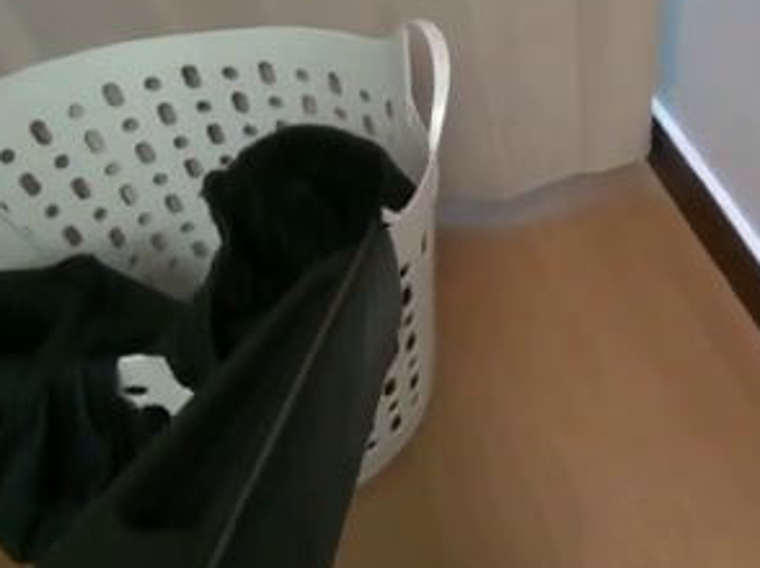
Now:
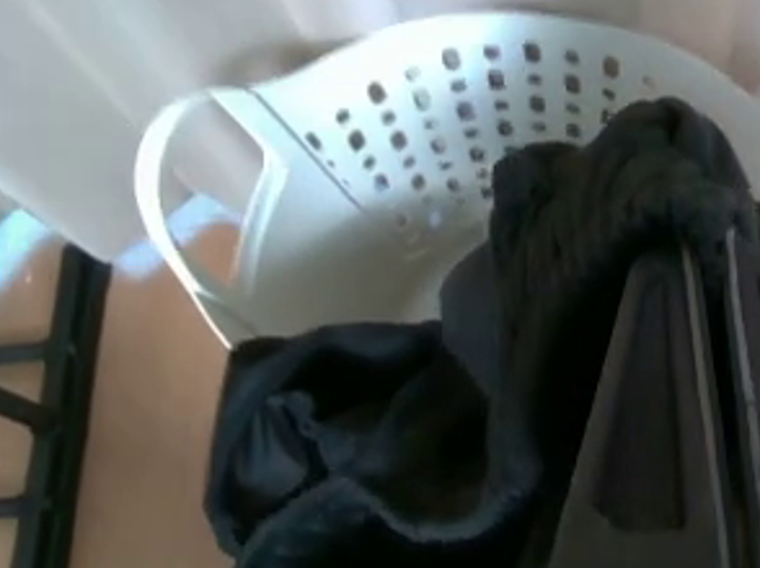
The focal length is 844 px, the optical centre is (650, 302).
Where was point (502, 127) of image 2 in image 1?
[188, 167]
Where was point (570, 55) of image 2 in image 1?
[227, 70]
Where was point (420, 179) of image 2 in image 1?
[117, 232]
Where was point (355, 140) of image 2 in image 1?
[28, 184]
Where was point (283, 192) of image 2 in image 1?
out of view
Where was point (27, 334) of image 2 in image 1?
out of view
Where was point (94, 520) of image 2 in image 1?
out of view
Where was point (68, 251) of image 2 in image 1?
out of view
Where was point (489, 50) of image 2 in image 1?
[149, 80]
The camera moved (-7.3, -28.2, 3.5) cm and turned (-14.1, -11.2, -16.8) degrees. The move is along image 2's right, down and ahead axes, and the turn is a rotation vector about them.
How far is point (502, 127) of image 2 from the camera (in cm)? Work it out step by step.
In image 1: (188, 167)
Lens distortion: small
With the camera's turn undone = (188, 167) rotated by (14.1, 11.2, 16.8) degrees = (440, -146)
Shift in y = -146 - 127 = -273 px
Pixels from centre = -146 - 302 = -448 px
Depth = (focal length * move down - pixels from centre * move ahead) / shift = (844 * (-28.2) - (-448) * 3.5) / (-273) = (-23800.8 - (-1568)) / (-273) = -22232.8 / (-273) = 81.4 cm
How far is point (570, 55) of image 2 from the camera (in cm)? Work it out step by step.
In image 1: (227, 70)
Lens distortion: small
With the camera's turn undone = (227, 70) rotated by (14.1, 11.2, 16.8) degrees = (496, -246)
Shift in y = -246 - 55 = -301 px
Pixels from centre = -246 - 302 = -548 px
Depth = (focal length * move down - pixels from centre * move ahead) / shift = (844 * (-28.2) - (-548) * 3.5) / (-301) = (-23800.8 - (-1918)) / (-301) = -21882.8 / (-301) = 72.7 cm
